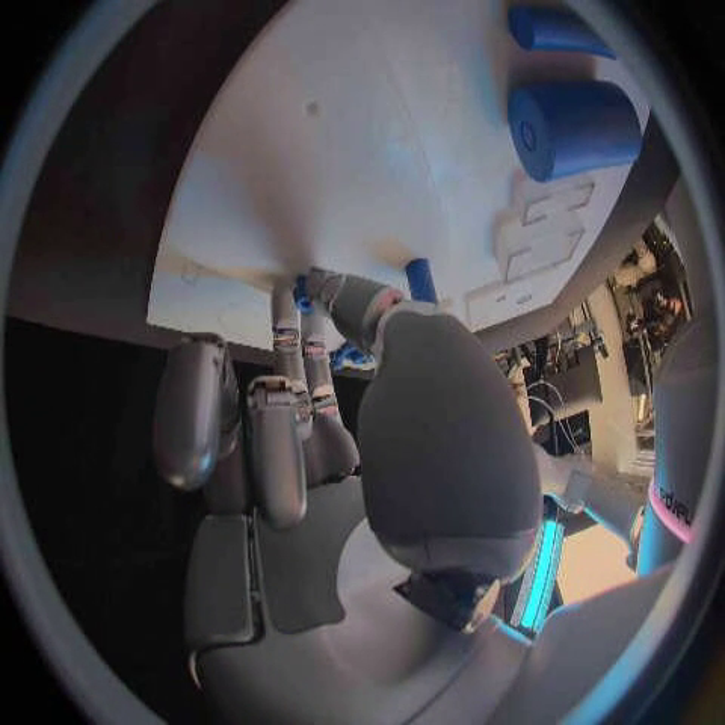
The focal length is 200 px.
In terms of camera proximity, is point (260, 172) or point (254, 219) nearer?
point (260, 172)

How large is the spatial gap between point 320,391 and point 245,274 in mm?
82

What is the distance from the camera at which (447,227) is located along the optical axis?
113 mm

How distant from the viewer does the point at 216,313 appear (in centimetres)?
14.8

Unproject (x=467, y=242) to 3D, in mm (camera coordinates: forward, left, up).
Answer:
(126, -81, 70)

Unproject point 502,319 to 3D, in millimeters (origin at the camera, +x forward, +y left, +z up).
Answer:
(285, -242, 56)

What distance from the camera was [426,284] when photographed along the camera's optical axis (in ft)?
0.386

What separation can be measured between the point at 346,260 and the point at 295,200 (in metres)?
0.054

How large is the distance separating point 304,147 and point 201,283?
10.3 centimetres

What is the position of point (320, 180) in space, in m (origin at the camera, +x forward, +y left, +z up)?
(0.078, 0.017, 0.066)

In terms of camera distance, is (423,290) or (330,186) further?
(423,290)

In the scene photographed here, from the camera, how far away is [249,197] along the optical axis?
75 mm

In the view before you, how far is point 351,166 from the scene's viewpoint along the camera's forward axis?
0.074m

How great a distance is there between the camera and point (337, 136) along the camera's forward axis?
0.061 m

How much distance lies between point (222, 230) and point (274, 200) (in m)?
0.032

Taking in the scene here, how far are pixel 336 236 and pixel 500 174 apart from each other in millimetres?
100

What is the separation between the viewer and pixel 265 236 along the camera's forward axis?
0.098 meters

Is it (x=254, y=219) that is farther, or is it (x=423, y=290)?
(x=423, y=290)

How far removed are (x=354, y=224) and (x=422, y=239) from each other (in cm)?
4.8

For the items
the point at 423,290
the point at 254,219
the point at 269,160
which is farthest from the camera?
the point at 423,290

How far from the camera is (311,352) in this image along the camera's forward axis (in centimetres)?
12.2

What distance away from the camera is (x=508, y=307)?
23.3 cm

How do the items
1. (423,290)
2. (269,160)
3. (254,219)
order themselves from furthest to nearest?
(423,290) → (254,219) → (269,160)
